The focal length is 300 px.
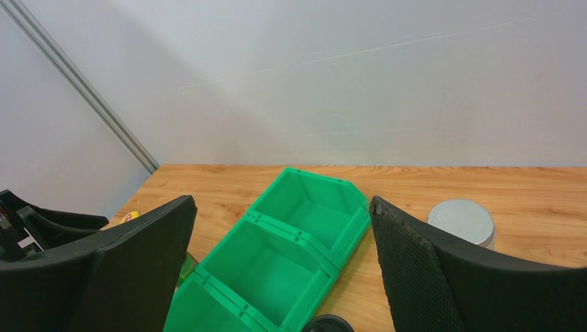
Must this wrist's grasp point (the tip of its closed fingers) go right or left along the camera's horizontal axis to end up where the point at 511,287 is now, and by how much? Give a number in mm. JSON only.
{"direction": "right", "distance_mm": 44}

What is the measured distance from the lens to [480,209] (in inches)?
11.21

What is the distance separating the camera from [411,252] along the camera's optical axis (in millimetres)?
95

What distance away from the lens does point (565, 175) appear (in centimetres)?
43.4

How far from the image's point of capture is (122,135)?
880 mm

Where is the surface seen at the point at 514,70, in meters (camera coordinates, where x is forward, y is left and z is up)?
(0.386, -0.294, 0.123)

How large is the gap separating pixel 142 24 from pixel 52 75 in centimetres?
35.5

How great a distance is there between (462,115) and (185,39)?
0.508 m

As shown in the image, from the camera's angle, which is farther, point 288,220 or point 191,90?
point 191,90

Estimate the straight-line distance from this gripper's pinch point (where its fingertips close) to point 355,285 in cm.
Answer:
33.4

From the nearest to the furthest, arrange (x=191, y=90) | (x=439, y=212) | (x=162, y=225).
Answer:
(x=162, y=225) < (x=439, y=212) < (x=191, y=90)

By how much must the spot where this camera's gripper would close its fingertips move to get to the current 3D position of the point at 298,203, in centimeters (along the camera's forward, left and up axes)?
(43.6, -2.2, -5.8)

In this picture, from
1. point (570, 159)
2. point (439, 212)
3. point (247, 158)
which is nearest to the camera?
point (439, 212)

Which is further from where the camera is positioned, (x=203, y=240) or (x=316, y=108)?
(x=203, y=240)

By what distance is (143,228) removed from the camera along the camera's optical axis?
10.2 centimetres

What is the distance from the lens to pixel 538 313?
0.161 feet

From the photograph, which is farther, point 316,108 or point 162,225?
point 316,108

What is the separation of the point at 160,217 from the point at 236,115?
56.2cm

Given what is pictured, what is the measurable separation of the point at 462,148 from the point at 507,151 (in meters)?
0.062

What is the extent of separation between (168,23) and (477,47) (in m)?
0.518

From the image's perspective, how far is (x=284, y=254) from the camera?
496 millimetres

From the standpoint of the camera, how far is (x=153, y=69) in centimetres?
66.0

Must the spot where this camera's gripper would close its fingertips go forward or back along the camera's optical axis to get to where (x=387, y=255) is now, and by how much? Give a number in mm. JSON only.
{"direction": "back", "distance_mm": 29}

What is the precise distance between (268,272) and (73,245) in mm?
441

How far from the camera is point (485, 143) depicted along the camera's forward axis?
18.55 inches

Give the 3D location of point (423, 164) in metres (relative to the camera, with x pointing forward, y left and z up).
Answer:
(0.547, -0.246, -0.002)

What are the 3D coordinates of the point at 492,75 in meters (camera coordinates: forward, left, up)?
(0.401, -0.275, 0.120)
